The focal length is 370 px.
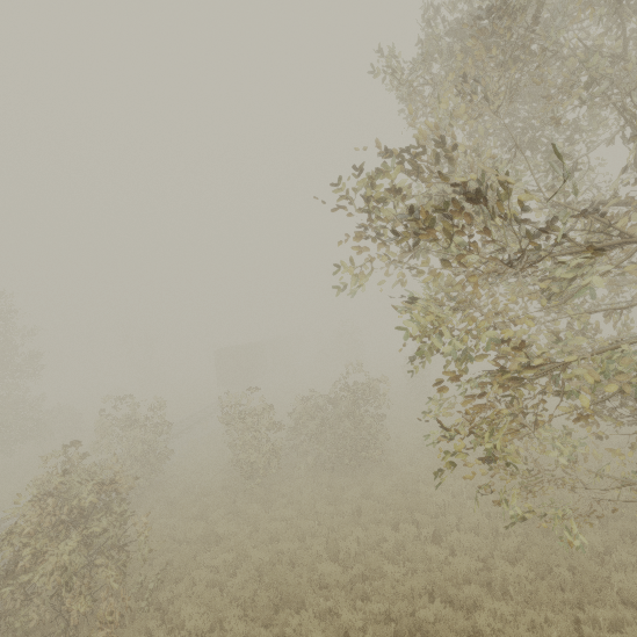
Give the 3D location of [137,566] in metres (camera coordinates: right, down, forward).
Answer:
(-5.33, 7.35, 11.11)

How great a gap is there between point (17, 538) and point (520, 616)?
1099 centimetres

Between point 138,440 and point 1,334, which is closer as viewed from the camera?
point 138,440

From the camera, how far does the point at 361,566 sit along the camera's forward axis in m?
9.53

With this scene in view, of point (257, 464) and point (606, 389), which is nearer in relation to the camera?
point (606, 389)

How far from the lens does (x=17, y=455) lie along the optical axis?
25.5m

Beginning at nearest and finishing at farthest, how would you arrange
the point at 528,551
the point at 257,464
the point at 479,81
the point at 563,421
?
1. the point at 479,81
2. the point at 528,551
3. the point at 257,464
4. the point at 563,421

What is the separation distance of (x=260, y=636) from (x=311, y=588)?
150cm

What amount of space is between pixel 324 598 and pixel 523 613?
4423 mm

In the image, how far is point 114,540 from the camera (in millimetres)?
9865

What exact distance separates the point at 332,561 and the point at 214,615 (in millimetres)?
3452

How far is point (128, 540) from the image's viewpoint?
13.3 meters

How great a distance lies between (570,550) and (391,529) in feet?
15.9

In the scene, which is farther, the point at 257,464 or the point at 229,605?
the point at 257,464

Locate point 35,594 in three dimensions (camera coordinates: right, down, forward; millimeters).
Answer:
(-6447, 6315, 8643)

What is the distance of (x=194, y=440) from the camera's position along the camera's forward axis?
73.9ft

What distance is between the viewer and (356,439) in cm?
1628

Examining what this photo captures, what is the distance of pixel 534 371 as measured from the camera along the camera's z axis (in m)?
4.57

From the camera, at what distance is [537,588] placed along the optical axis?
8.32m

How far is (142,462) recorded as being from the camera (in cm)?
1626

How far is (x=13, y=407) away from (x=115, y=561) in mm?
21065

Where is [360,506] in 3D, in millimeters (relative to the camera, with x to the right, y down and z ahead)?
(1511, 6717, 13202)

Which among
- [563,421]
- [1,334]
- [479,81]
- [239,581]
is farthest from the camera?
[1,334]
